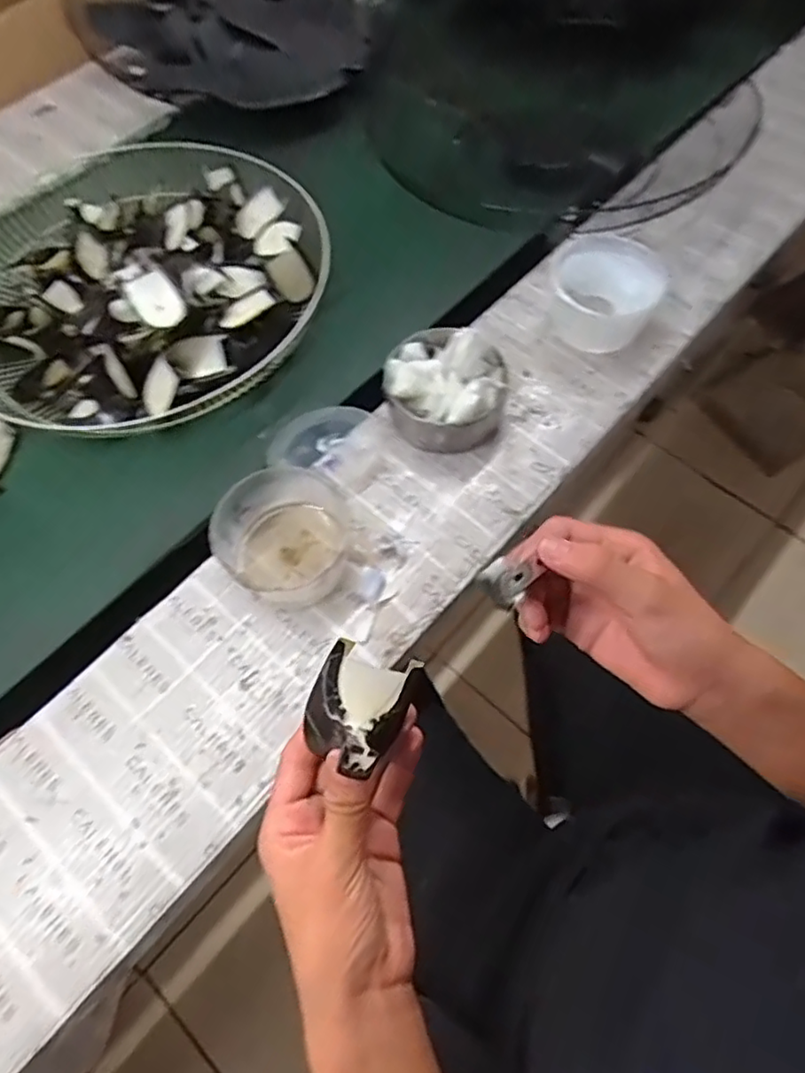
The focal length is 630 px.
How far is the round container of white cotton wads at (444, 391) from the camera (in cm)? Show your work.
Endpoints: (445, 327), (445, 454)
Actual span ~ 12.4 cm
Apparent span = 454 - 327 = 127 px
Depth = focal length * actual span / apparent span = 630 * 12.4 / 127 = 61.5 cm
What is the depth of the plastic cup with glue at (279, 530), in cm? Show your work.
Endpoints: (280, 466), (280, 608)
Actual span ~ 12.6 cm
Apparent span = 608 - 466 = 142 px
Depth = focal length * actual span / apparent span = 630 * 12.6 / 142 = 55.9 cm
